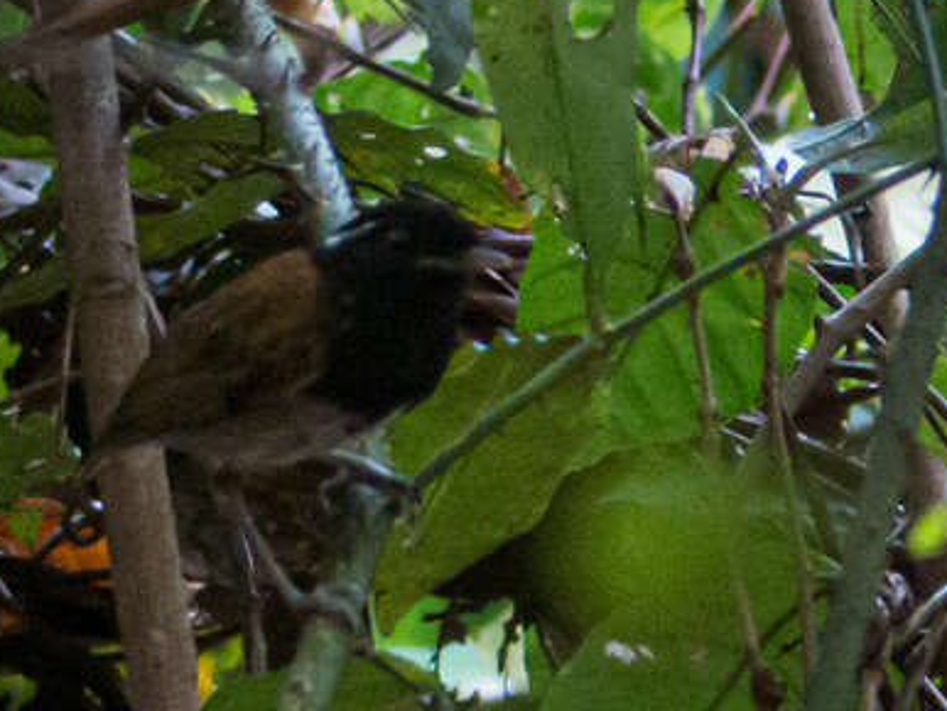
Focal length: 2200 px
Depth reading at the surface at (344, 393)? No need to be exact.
26 inches

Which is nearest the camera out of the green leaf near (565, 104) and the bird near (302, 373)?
the green leaf

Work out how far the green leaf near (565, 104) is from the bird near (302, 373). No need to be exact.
6 inches

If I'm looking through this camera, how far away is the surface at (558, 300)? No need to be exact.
26 inches

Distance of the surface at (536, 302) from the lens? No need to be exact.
26 inches

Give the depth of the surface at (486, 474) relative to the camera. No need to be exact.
23 inches

